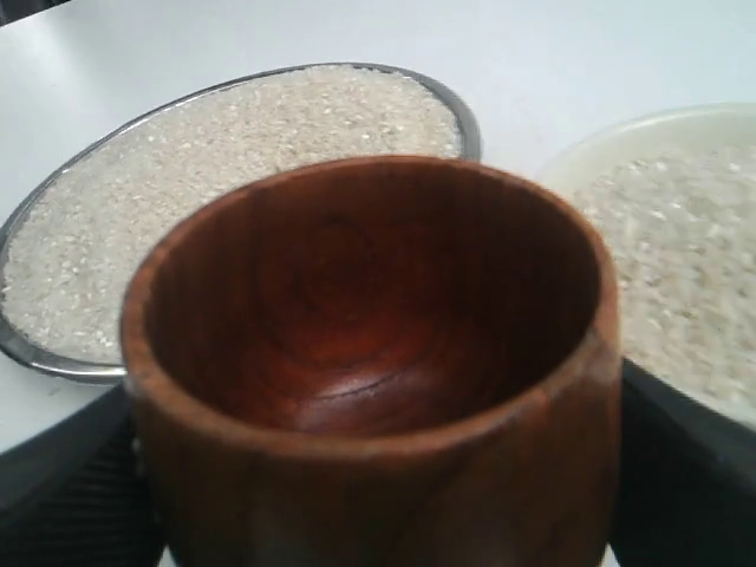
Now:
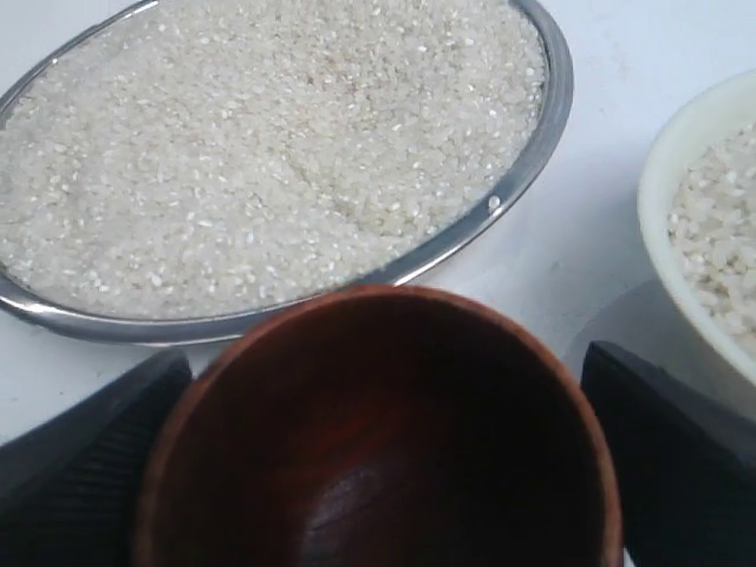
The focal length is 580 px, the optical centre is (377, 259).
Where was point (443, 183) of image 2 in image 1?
hidden
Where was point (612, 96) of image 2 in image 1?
[526, 161]
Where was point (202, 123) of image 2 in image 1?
[187, 210]
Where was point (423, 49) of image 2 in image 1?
[366, 136]
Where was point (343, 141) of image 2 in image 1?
hidden
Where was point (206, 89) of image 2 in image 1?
[189, 183]
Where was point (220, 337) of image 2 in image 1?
hidden
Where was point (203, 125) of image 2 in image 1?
[187, 211]
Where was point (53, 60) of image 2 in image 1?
[63, 171]
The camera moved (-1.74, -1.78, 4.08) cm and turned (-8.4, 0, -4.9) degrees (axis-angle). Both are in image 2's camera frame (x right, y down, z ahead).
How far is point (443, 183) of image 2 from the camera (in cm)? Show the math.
Same point in image 1: hidden, so can't triangulate
Depth ≈ 18.4 cm
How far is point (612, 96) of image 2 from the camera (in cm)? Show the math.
Same point in image 1: (526, 161)
Lens distortion: small
With the camera's turn undone = (526, 161) rotated by (8.4, 0, 4.9) degrees = (543, 85)
Shift in x = 543 − 612 = -69 px
Pixels from centre = 543 − 377 = 166 px
Depth = (focal length × move right − pixels from centre × move ahead) / shift = (580 × (-1.74) − 166 × 4.08) / (-69) = (-1009.2 − 677.28) / (-69) = -1686.48 / (-69) = 24.4 cm
